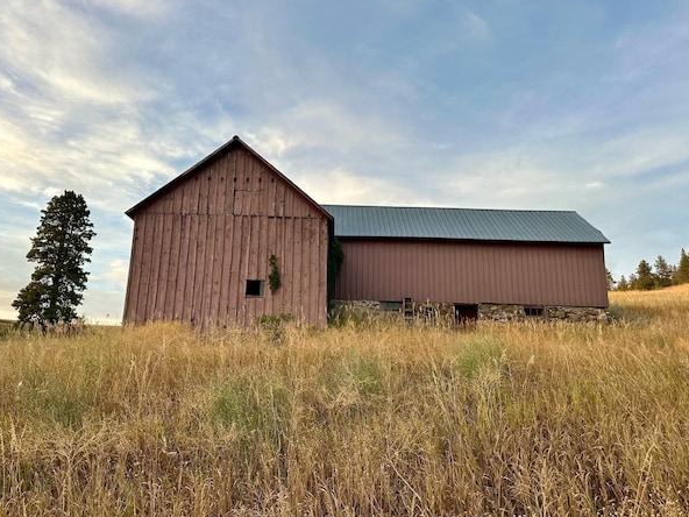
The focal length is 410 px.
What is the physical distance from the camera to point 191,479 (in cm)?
310

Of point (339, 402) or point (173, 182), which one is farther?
point (173, 182)

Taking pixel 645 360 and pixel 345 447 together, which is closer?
pixel 345 447

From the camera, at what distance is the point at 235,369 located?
226 inches

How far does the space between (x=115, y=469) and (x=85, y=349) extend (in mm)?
4245

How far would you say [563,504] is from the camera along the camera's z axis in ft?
9.37

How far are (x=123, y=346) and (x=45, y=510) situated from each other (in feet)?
15.6

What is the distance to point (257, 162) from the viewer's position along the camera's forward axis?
1511 cm

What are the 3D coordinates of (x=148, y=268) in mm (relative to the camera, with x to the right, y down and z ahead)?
(-6915, 347, 14421)

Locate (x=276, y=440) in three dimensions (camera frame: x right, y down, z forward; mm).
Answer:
(-627, 1674, 3783)

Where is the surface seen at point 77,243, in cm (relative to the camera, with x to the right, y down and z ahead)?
(-1250, -68, 1913)

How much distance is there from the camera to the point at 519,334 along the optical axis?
8.63 m

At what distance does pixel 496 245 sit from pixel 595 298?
531 centimetres

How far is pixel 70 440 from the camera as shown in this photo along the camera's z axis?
3585mm

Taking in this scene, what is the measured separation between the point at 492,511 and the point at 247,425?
2.25 metres

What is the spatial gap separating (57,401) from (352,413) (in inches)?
127

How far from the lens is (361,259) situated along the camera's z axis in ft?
67.0

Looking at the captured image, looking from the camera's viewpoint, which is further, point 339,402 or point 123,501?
point 339,402

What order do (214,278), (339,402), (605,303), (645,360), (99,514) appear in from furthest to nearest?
(605,303), (214,278), (645,360), (339,402), (99,514)

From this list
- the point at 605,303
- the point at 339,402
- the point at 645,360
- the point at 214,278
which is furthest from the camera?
the point at 605,303

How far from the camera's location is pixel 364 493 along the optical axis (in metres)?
2.93

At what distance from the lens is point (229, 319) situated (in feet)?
46.6

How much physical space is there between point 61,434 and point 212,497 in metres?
1.74
